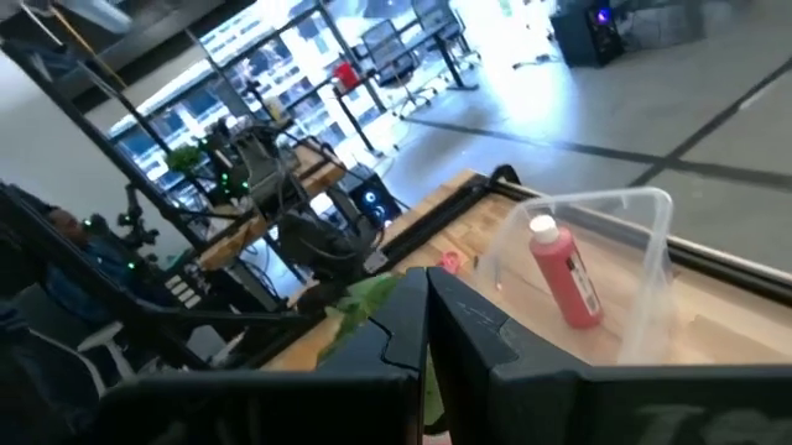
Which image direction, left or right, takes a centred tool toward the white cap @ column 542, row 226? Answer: Right.
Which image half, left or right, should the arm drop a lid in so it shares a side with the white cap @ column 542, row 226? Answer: Right.
